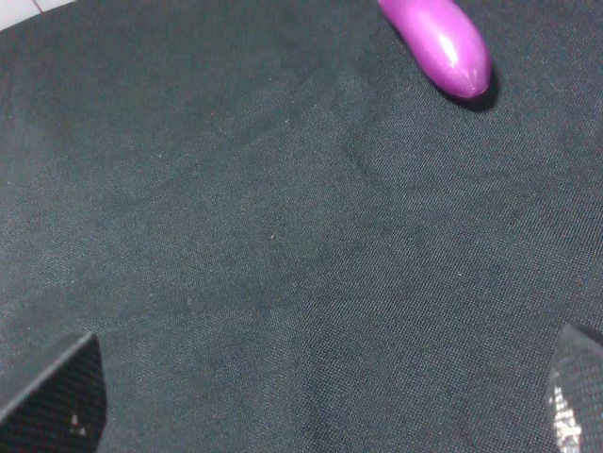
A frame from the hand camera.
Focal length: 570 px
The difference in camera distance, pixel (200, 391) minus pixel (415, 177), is -6 centimeters.
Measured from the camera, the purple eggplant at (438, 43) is 44 centimeters away.
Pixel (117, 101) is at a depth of 49 centimeters.
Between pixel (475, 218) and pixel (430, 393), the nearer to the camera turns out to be pixel (430, 393).
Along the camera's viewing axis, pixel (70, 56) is 53 centimeters out.
